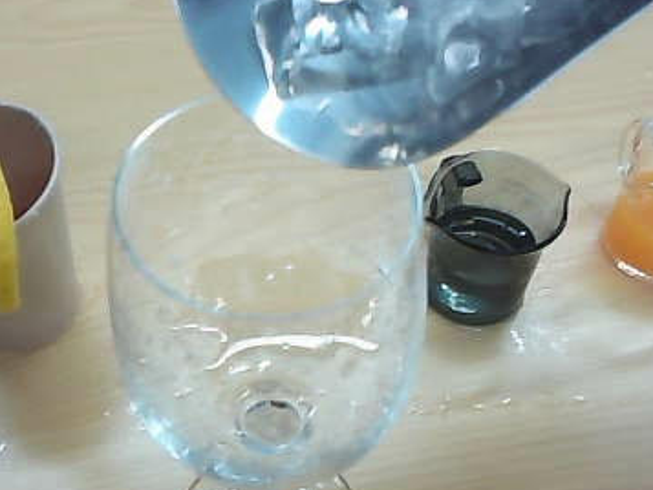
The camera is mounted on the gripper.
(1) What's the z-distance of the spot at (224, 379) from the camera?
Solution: Close to 19.2 cm.
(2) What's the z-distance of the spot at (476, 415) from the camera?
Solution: Close to 36.4 cm.
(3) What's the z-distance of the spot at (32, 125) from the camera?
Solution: Close to 33.6 cm.
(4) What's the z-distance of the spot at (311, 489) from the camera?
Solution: Close to 33.5 cm.
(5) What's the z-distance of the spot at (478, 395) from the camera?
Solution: Close to 37.0 cm.
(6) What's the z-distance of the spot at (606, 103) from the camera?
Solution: Close to 49.6 cm.
